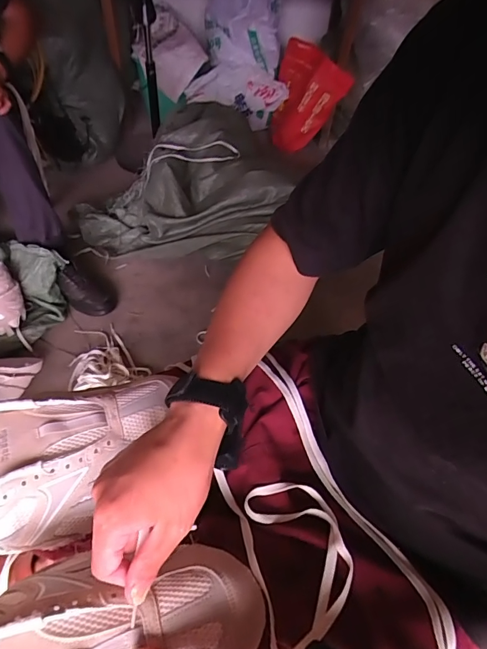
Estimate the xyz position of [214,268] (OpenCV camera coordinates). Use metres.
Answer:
(-0.093, -0.181, 1.305)

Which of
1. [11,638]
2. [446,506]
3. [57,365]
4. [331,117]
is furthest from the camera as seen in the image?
[331,117]

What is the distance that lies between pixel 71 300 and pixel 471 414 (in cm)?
114.5

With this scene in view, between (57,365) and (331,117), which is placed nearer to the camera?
(57,365)

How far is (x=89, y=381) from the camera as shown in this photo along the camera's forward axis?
0.950 m

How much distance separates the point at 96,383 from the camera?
3.101 feet

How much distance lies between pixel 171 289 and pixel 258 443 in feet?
2.936

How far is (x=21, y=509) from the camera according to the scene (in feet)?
1.129

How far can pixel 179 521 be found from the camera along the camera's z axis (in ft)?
0.951

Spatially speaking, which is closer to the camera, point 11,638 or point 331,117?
point 11,638

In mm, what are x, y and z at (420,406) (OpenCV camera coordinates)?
(142, 66, 322)

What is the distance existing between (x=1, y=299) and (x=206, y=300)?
551 mm

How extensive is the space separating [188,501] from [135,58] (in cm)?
215.9

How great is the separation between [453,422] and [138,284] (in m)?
1.123

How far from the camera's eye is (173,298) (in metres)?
1.243

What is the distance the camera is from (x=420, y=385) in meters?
0.322

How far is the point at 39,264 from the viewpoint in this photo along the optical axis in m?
1.107

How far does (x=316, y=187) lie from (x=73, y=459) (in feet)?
1.069

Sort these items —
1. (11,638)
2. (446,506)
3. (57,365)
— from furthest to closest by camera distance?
(57,365)
(446,506)
(11,638)

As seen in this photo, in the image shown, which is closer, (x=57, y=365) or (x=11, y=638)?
(x=11, y=638)

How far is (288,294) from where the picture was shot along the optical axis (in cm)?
39.4

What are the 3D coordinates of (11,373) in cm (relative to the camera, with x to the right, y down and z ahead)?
(-54.3, 11.4, 93.9)

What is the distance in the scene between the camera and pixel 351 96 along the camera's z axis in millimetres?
1577
